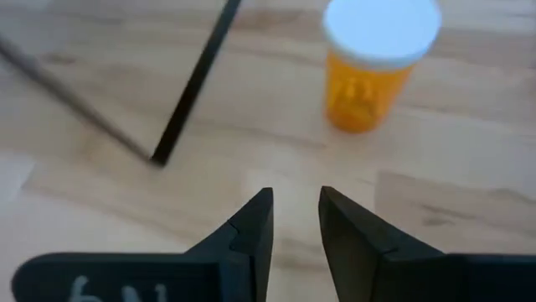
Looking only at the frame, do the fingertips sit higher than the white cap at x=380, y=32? No.
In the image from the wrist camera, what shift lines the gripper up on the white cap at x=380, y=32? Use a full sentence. For a straight-on approach to the white cap at x=380, y=32, shift the end effector 0.033 metres to the right and 0.063 metres up.
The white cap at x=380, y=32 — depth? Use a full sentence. Looking through the camera, the white cap at x=380, y=32 is about 0.107 metres away.
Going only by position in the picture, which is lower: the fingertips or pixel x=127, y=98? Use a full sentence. The fingertips are lower in the picture.
